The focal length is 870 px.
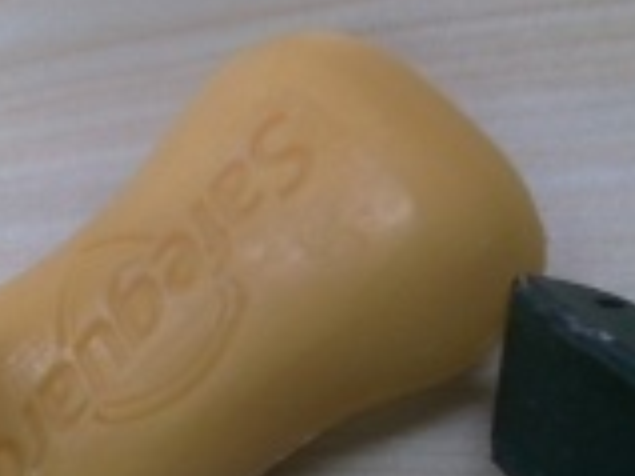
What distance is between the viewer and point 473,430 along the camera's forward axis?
12.3cm

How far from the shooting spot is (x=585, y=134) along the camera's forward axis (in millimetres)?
135

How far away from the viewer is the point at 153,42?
0.14m

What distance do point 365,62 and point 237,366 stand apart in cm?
4.2

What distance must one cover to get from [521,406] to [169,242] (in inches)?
1.71

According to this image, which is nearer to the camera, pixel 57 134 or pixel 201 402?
pixel 201 402

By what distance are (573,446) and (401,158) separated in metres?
0.04

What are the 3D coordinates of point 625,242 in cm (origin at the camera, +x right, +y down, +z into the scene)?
(4.0, 0.1, 13.0)

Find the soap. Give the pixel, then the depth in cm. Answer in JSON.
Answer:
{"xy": [217, 342], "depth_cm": 10.1}

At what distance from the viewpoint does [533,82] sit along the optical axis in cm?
13.8

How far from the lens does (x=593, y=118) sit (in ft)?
0.44

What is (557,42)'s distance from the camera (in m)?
0.14

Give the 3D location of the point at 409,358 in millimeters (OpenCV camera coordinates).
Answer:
(10, 14, 108)

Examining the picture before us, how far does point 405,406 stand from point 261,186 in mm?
39

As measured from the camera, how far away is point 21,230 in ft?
0.45

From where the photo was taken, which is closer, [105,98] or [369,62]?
[369,62]

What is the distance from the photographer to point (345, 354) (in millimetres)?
105

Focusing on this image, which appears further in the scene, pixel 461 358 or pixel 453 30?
pixel 453 30
